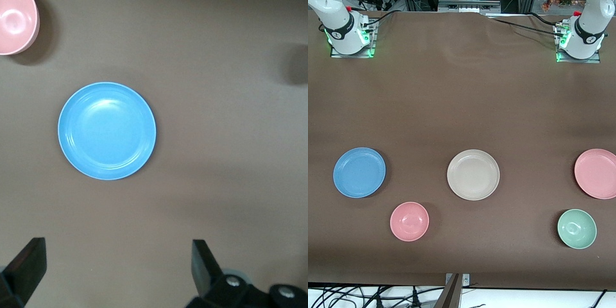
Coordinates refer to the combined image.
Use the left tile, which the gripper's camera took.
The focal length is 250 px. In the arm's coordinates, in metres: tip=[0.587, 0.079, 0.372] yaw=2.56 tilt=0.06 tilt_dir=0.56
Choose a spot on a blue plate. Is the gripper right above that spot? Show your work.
Blue plate: at (107, 130)
Where the gripper would land: (135, 153)
Offset right in the picture ~ -0.058 m
Offset up in the picture ~ 0.049 m
Picture right, in the arm's axes = (cos(yaw), sin(yaw)) = (cos(2.56), sin(2.56)) = (-0.836, 0.549)
Picture up, in the arm's axes = (-sin(yaw), cos(yaw)) = (-0.549, -0.836)
Move = offset right * picture right + offset up * picture up = -0.058 * (-0.836, 0.549) + 0.049 * (-0.549, -0.836) = (0.022, -0.073) m
Goal = tip + move = (0.587, 0.079) + (0.022, -0.073) = (0.609, 0.006) m
Distance to move = sqrt(0.022**2 + (-0.073)**2) = 0.076 m
Lined up (within 0.02 m)? 0.076 >= 0.02, so no
